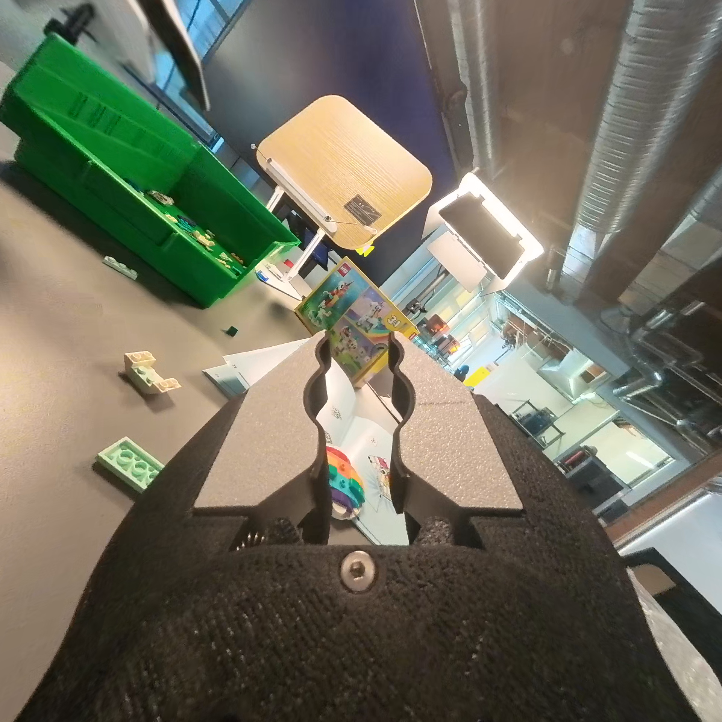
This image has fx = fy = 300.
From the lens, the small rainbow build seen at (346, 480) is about 24.6 cm away.
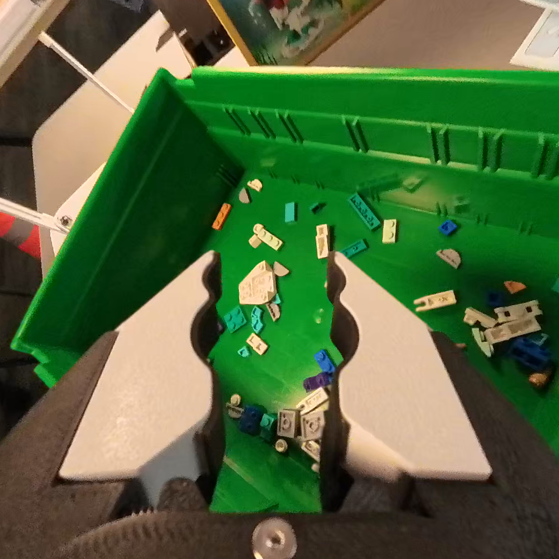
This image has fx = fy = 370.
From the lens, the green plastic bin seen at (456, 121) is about 16.7 cm away.
